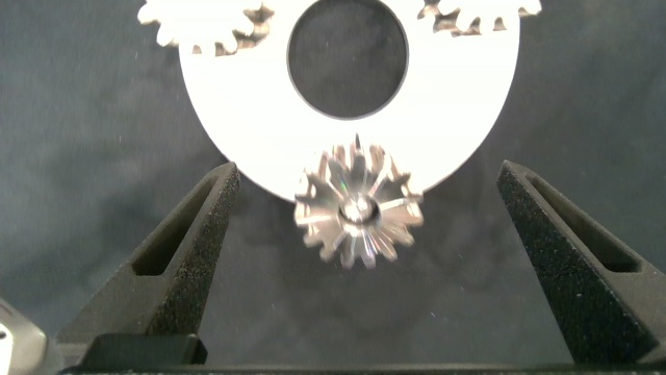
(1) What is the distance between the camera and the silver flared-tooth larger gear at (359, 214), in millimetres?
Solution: 115 mm
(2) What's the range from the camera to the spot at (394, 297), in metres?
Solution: 0.203 m
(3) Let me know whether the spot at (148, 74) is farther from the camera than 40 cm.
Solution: No
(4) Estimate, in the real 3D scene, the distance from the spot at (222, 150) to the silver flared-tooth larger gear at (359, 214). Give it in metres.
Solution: 0.080 m
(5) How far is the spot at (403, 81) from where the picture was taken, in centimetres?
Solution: 14.7 cm
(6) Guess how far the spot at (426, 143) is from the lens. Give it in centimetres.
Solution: 15.6 cm
